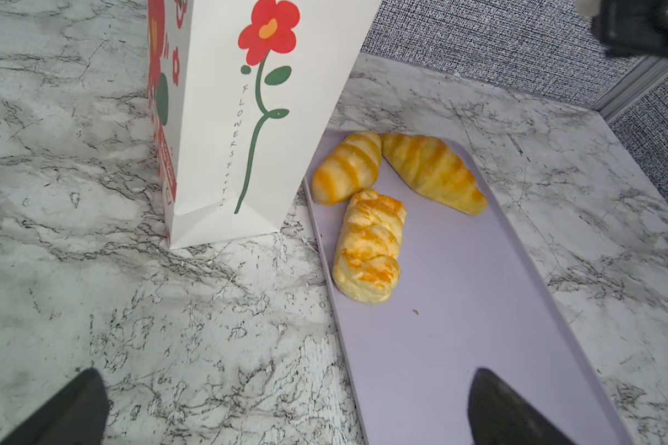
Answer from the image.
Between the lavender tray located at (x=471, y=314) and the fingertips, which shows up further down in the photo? the fingertips
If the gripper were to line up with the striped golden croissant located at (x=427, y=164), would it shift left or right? right
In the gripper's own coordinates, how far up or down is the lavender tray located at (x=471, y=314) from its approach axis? down by 0.204 metres
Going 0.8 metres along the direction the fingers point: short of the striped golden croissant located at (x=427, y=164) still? no
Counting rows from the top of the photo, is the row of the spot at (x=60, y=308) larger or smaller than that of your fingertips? smaller
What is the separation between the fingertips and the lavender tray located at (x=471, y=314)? 0.361 metres
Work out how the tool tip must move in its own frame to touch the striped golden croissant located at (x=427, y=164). right by 0.178 metres, down by 0.099 metres and forward by 0.341 metres
